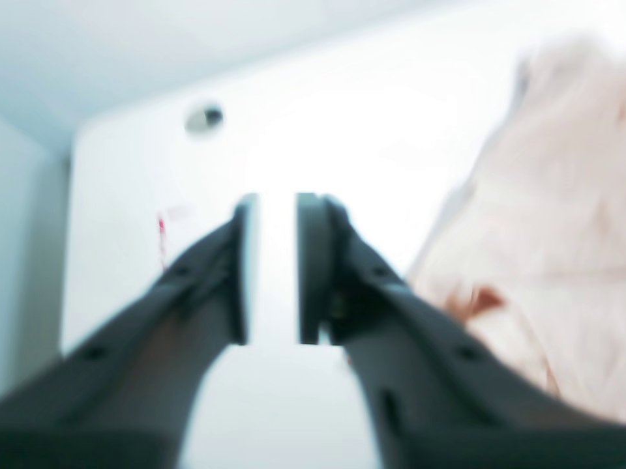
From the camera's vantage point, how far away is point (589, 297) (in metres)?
0.338

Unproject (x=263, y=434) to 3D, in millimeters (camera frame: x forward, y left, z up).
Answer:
(344, 49, -197)

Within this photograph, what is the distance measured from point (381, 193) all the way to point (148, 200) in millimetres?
317

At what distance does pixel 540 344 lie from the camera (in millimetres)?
333

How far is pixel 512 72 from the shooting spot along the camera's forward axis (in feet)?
1.478

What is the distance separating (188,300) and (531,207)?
395mm

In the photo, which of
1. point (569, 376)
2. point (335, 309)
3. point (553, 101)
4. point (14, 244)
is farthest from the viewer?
point (14, 244)

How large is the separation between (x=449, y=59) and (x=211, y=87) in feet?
1.129

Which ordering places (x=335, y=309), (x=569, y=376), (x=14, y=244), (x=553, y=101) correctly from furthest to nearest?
(x=14, y=244), (x=553, y=101), (x=569, y=376), (x=335, y=309)

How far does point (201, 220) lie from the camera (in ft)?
1.490

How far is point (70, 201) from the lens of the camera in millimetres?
507

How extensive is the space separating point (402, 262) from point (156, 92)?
523 mm

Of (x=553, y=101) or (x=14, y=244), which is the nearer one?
(x=553, y=101)

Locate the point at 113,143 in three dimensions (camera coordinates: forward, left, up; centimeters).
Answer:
(54.1, 31.8, 14.5)

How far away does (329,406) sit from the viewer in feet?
1.129

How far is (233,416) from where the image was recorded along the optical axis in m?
0.355

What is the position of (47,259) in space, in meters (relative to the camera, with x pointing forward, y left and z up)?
(0.630, 0.501, -0.047)

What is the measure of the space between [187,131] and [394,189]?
318mm

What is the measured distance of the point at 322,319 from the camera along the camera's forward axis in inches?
3.78

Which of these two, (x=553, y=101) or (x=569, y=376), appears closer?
(x=569, y=376)

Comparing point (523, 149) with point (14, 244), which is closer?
point (523, 149)

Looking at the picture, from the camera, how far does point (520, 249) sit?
36.5 cm

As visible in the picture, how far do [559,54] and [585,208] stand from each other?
211mm
